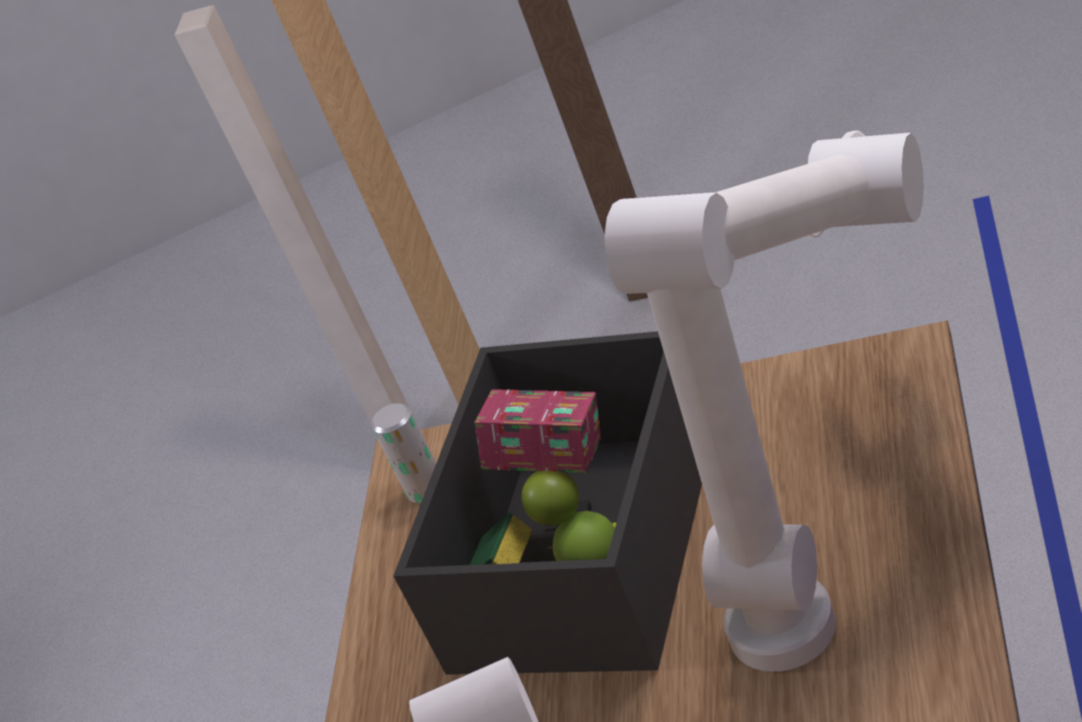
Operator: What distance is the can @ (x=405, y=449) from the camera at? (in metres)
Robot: 2.34
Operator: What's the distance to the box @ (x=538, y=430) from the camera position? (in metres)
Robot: 2.13
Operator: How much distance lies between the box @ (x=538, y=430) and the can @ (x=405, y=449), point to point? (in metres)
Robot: 0.27
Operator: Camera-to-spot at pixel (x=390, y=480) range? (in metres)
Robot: 2.46
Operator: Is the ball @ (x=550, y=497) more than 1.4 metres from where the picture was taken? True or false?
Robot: True
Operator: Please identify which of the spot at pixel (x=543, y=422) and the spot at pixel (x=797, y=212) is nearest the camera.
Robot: spot at pixel (x=797, y=212)
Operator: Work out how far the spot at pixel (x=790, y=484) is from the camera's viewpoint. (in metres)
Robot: 2.21
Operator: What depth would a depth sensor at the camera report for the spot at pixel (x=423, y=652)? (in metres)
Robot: 2.20
